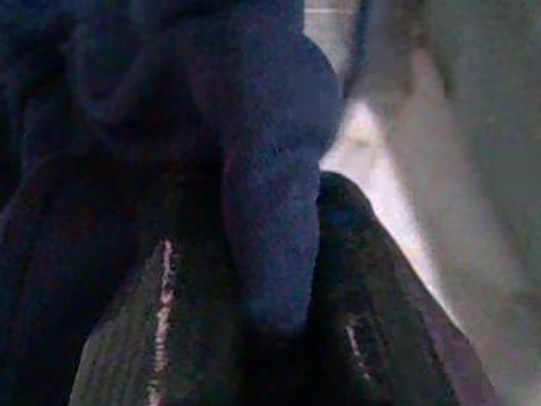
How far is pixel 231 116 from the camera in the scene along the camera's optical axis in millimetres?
68

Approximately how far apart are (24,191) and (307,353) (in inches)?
2.56

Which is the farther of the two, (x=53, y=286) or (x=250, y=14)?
(x=53, y=286)

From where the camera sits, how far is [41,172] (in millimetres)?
106

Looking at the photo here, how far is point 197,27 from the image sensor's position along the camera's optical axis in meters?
0.073

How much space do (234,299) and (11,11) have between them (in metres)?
0.076

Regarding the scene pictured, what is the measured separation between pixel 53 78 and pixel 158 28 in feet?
0.154

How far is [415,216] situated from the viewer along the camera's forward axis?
92.3cm

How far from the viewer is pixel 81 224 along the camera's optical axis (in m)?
0.101

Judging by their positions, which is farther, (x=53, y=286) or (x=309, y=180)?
(x=53, y=286)

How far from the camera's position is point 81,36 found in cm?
10.3

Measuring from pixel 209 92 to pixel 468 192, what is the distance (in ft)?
3.032

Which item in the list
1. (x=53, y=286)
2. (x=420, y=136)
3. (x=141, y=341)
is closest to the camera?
(x=141, y=341)

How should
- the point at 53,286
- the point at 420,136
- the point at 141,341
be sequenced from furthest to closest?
the point at 420,136
the point at 53,286
the point at 141,341

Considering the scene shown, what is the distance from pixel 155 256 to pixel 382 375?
2.4cm

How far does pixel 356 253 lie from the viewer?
0.066 m

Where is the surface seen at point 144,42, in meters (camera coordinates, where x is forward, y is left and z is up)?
(0.081, 0.017, 0.021)

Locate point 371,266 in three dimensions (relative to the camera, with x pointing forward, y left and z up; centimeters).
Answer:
(6.6, -1.0, -0.6)

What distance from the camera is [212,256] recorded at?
0.208 ft

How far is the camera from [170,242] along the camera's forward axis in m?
0.063

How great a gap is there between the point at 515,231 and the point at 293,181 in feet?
2.786

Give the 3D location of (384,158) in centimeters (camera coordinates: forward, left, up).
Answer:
(96.0, -16.5, 6.7)

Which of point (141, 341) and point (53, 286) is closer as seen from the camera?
point (141, 341)
